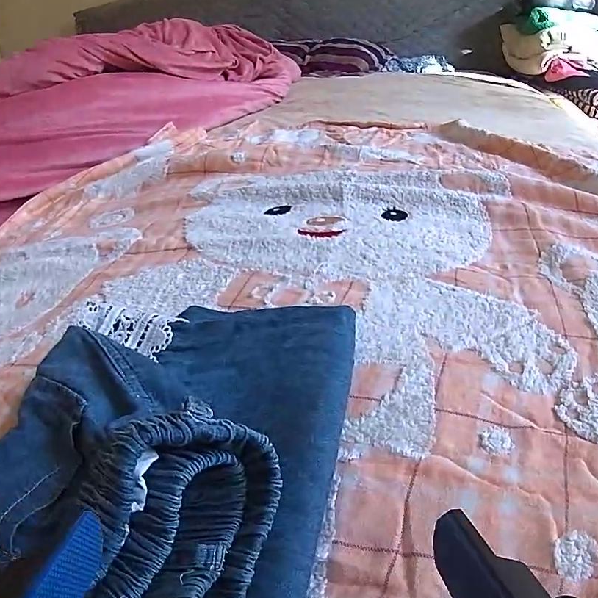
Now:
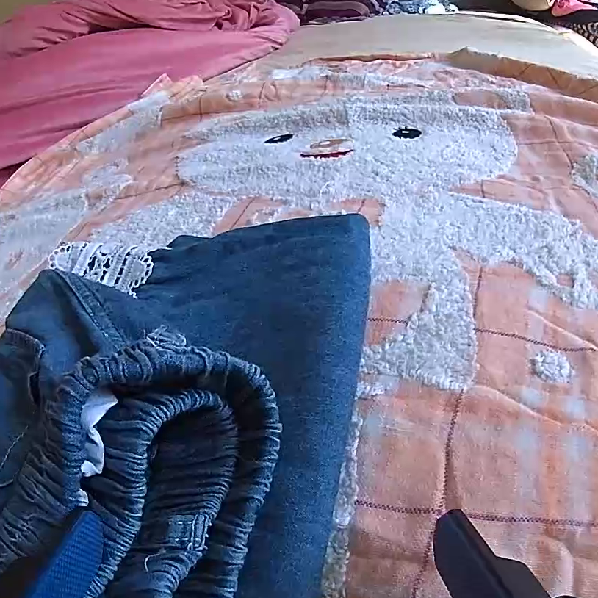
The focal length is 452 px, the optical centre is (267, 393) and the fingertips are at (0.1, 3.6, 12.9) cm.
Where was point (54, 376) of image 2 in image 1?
[99, 429]
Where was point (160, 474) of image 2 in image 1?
[183, 512]
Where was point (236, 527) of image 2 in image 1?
[247, 555]
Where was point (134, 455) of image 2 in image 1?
[172, 496]
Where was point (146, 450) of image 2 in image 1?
[181, 494]
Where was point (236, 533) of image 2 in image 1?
[246, 559]
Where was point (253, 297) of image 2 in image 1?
[258, 373]
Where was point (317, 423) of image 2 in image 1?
[307, 480]
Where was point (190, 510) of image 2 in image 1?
[211, 541]
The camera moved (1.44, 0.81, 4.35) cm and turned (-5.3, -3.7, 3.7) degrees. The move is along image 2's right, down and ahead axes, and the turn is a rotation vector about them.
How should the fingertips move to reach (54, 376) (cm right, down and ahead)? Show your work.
In image 1: (99, 429)
Lens distortion: too large to triangulate
Depth ≈ 14.4 cm
Right of the camera ≈ -7.4 cm
Down from the camera ≈ -0.6 cm
Offset = (right, down, depth) - fingertips = (-7.4, -0.6, 14.4) - (0.1, 3.6, 12.9) = (-7.5, -4.2, 1.5) cm
Is that point where the fingertips would close? no
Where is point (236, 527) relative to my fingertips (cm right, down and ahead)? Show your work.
In image 1: (247, 555)
Lens distortion: small
With the camera's turn undone = (247, 555) rotated by (5.3, 3.7, -3.7) degrees = (285, 509)
Shift in x = 285 - 236 = 49 px
Pixels from centre = 285 - 267 = 18 px
Depth = (focal length · move right - pixels from centre · move ahead) / shift = (452 · 1.44 - 18 · 4.35) / 49 = (650.88 - 78.3) / 49 = 572.58 / 49 = 11.7 cm
Right of the camera = (x - centre x) · depth / focal length = (236 - 267) · 11.7 / 452 = -0.8 cm
Down from the camera = (y - centre y) · depth / focal length = (527 - 393) · 11.7 / 452 = 3.5 cm
Offset = (right, down, depth) - fingertips = (-0.8, 3.5, 11.7) - (0.1, 3.6, 12.9) = (-0.9, -0.1, -1.2) cm
Is that point where the fingertips would close? yes
